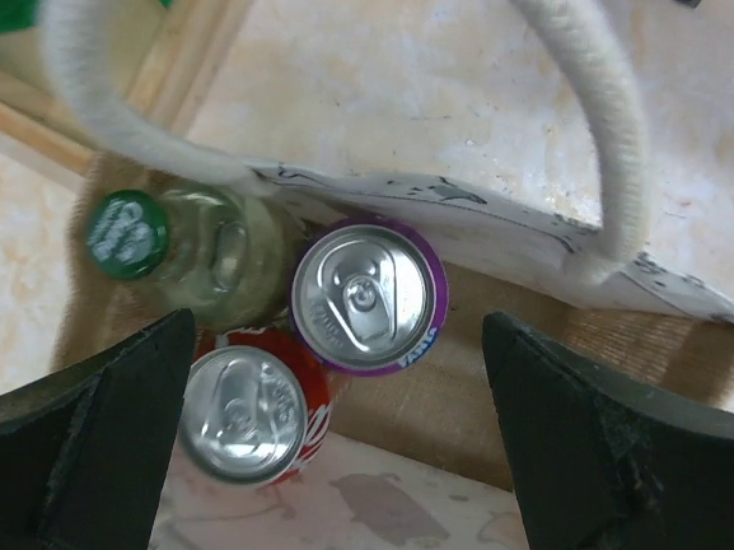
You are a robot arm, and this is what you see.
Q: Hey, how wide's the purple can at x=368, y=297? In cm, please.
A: Somewhere near 6.0 centimeters.
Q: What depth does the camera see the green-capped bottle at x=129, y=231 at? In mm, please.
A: I'd say 142 millimeters.
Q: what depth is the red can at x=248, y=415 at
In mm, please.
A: Somewhere near 188 millimeters.
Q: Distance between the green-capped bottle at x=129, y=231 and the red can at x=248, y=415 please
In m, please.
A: Somewhere around 0.086 meters.
